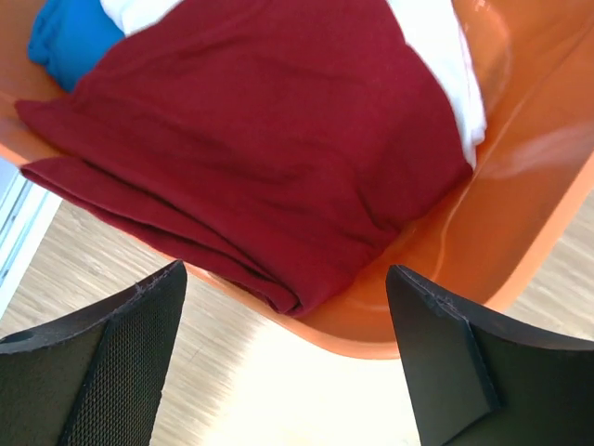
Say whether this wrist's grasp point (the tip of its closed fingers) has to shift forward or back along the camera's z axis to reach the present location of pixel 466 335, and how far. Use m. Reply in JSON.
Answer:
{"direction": "back", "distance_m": 0.066}

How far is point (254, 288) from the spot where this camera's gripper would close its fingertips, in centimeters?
3.0

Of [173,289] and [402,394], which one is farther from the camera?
[402,394]

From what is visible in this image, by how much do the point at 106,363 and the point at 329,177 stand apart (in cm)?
19.4

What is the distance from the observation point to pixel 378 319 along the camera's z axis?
7.40 inches

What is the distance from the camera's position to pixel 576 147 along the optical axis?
0.518 ft

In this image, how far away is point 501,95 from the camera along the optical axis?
0.872 feet

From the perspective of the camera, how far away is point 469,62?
0.257m

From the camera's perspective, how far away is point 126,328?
9.3 cm

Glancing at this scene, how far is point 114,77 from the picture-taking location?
0.813ft

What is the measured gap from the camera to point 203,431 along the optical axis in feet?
1.150

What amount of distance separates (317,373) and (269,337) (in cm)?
5.7

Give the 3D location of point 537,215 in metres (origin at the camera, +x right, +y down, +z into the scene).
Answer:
(0.105, -0.004, 0.158)

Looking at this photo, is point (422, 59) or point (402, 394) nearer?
point (422, 59)

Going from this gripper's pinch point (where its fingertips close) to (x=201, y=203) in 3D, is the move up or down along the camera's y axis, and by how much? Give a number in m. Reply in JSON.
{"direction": "up", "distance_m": 0.030}

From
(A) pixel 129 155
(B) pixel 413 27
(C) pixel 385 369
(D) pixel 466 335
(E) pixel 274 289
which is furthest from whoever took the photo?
(C) pixel 385 369

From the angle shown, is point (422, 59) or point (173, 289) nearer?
point (173, 289)

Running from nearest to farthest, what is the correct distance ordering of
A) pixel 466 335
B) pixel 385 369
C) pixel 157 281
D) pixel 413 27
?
pixel 466 335 → pixel 157 281 → pixel 413 27 → pixel 385 369

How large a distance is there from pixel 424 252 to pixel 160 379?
0.614ft

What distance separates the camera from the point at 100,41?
10.49 inches

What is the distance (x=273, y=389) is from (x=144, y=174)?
243mm

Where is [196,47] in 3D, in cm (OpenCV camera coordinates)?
(-7.2, -12.5, 25.6)

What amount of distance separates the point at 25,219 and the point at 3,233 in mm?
28

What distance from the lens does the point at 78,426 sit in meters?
0.073

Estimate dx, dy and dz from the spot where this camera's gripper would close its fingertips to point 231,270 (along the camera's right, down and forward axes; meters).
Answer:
(-0.028, 0.004, 0.025)

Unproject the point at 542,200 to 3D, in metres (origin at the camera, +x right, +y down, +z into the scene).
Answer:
(0.109, -0.011, 0.161)

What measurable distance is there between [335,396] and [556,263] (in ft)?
0.763
